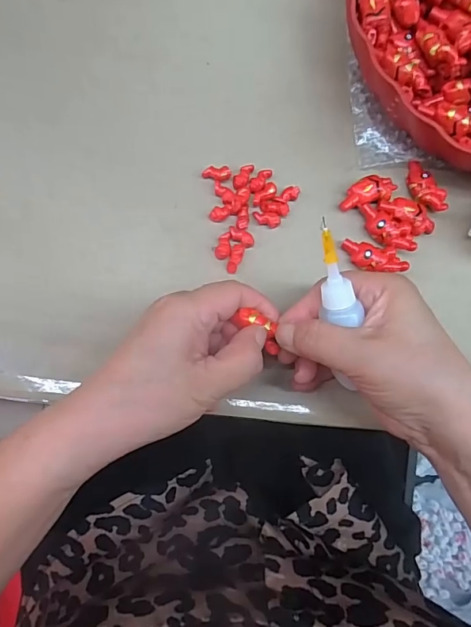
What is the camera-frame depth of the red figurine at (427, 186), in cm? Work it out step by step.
Edges: (408, 163), (447, 209)
Physical span across the view ≈ 4.1 cm
Apparent span = √((447 − 408)² + (209 − 163)²) = 60 px
Focal length ≈ 440 px
Depth = focal length × physical span / apparent span = 440 × 4.1 / 60 = 30.1 cm
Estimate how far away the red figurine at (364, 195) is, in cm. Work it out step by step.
Edges: (339, 203), (397, 188)
Physical span across the view ≈ 4.0 cm
Apparent span = √((397 − 339)² + (203 − 188)²) = 60 px
Depth = focal length × physical span / apparent span = 440 × 4.0 / 60 = 29.3 cm
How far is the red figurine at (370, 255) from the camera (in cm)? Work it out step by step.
Edges: (343, 251), (408, 262)
Physical span across the view ≈ 4.3 cm
Apparent span = √((408 − 343)² + (262 − 251)²) = 66 px
Depth = focal length × physical span / apparent span = 440 × 4.3 / 66 = 28.7 cm
